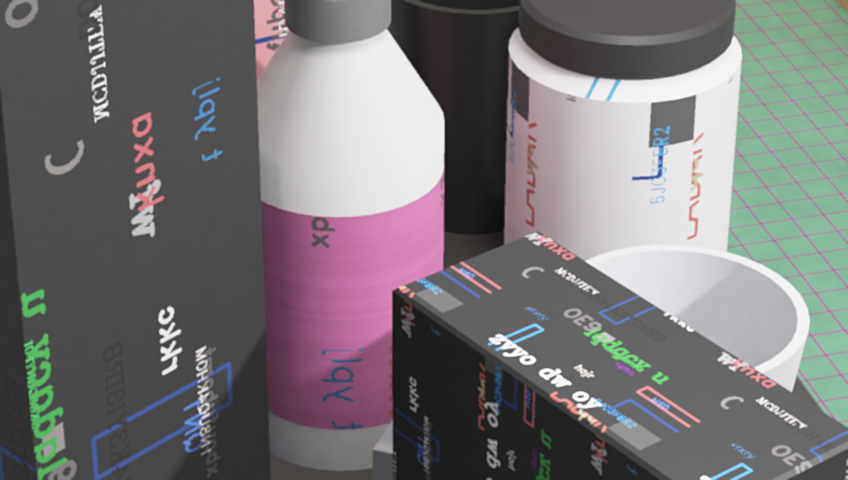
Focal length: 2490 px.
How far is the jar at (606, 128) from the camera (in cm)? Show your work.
Real size: about 7.2 cm
Edges: (507, 126), (735, 132)
Size in pixels = sqrt((735 - 507)^2 + (132 - 126)^2) = 228 px
Depth = focal length * real size / size in pixels = 2490 * 7.2 / 228 = 78.6 cm
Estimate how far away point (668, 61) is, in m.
0.759
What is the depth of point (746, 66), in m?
2.696
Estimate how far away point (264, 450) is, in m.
0.507
